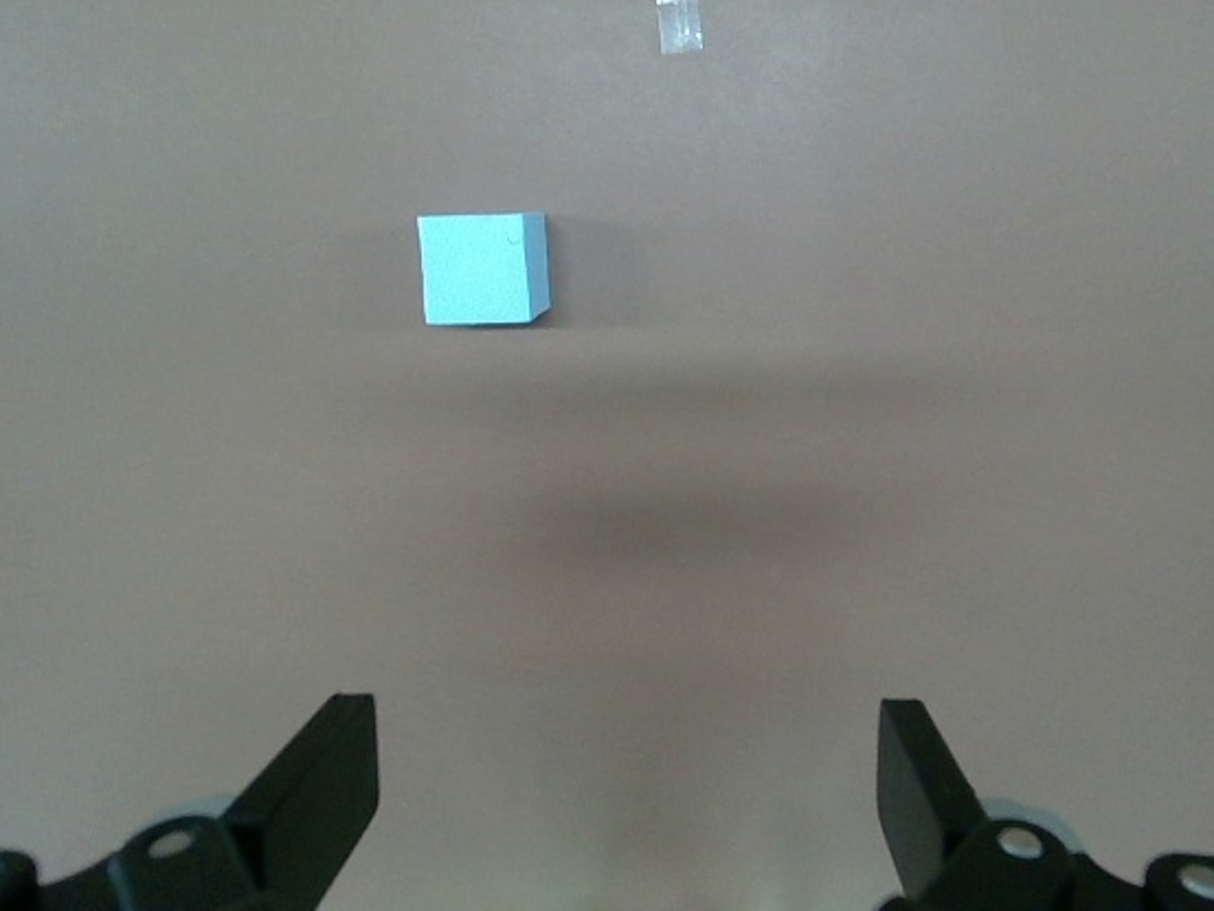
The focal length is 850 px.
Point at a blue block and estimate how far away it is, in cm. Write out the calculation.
Pixel: (481, 262)
Edge pixels: (482, 216), (486, 324)
Span in pixels = sqrt((486 - 482)^2 + (324 - 216)^2) = 108 px
Real span: about 5.9 cm
Distance from the camera = focal length * real span / span in pixels = 850 * 5.9 / 108 = 46.4 cm
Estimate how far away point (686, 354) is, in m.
0.532
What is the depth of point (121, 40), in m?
0.500
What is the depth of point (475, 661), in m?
0.586
